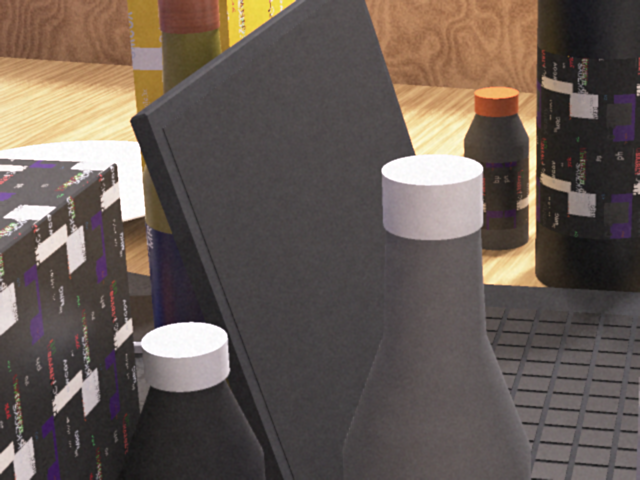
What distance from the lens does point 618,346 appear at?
2.762 ft

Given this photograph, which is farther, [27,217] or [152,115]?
[152,115]

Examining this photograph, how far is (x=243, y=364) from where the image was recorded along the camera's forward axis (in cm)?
61.3

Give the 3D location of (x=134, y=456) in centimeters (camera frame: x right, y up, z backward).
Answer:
(-6.5, -7.6, -52.3)

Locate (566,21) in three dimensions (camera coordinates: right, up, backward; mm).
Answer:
(149, 132, -895)

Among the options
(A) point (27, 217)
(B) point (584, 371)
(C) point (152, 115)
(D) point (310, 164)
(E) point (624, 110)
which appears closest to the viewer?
(A) point (27, 217)

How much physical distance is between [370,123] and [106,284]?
1.180 feet

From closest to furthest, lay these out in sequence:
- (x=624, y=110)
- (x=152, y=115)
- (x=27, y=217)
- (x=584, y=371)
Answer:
(x=27, y=217) < (x=152, y=115) < (x=584, y=371) < (x=624, y=110)

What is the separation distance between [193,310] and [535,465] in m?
0.19

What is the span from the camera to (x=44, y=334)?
1.545 ft

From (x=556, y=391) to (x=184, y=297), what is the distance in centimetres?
20.5

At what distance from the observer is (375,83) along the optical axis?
34.64 inches

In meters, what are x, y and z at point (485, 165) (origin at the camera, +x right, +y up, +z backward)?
(0.113, 0.051, -1.014)

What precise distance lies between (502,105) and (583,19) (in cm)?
12.9

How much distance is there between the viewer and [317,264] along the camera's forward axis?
2.359 feet

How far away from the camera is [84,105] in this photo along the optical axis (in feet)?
4.79

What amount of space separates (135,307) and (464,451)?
518mm

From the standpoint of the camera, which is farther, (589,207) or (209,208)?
(589,207)

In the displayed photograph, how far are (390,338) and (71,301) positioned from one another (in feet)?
0.36

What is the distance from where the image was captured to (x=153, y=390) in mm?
520

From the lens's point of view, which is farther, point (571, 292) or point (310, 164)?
point (571, 292)

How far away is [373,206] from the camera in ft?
2.69

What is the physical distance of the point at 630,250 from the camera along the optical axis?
0.93 meters
